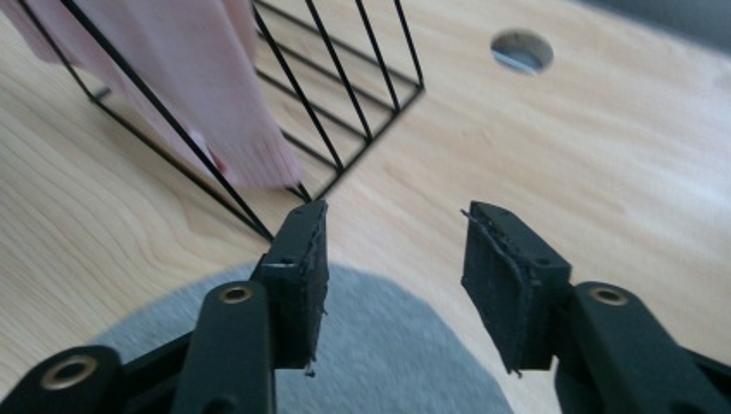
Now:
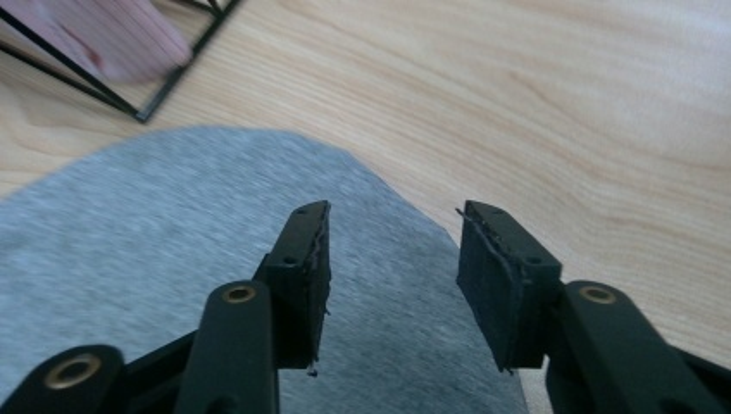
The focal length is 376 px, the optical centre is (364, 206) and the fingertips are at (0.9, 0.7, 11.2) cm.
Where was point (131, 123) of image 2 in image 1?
[266, 244]
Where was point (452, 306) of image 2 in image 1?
out of view
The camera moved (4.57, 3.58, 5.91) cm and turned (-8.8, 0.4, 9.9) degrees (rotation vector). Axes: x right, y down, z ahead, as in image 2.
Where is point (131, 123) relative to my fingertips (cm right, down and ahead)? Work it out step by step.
Same point in image 1: (266, 244)
Lens distortion: small
Without the rotation = (266, 244) rotated by (8.8, -0.4, -9.9) degrees = (267, 203)
Shift in x = 267 - 131 = 136 px
Pixels from centre = 267 - 364 = -97 px
Depth = (focal length * move right - pixels from centre * move ahead) / shift = (376 * 4.57 - (-97) * 5.91) / 136 = (1718.32 - (-573.27)) / 136 = 2291.59 / 136 = 16.8 cm
Right of the camera = (x - centre x) * depth / focal length = (131 - 364) * 16.8 / 376 = -10.4 cm
Down from the camera = (y - centre y) * depth / focal length = (123 - 206) * 16.8 / 376 = -3.7 cm
From the fingertips = (right, down, depth) - fingertips = (-10.4, -3.7, 16.8) - (0.9, 0.7, 11.2) = (-11.3, -4.4, 5.6) cm
If I closed now, would that point be between the fingertips? no
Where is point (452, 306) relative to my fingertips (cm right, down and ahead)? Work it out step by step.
Same point in image 1: out of view, so can't triangulate
Estimated depth ~ 12.4 cm
Right of the camera = (x - centre x) * depth / focal length = (452 - 364) * 12.4 / 376 = 2.9 cm
Down from the camera = (y - centre y) * depth / focal length = (306 - 206) * 12.4 / 376 = 3.3 cm
From the fingertips = (right, down, depth) - fingertips = (2.9, 3.3, 12.4) - (0.9, 0.7, 11.2) = (2.0, 2.6, 1.2) cm
If I closed now, would that point be between the fingertips? no
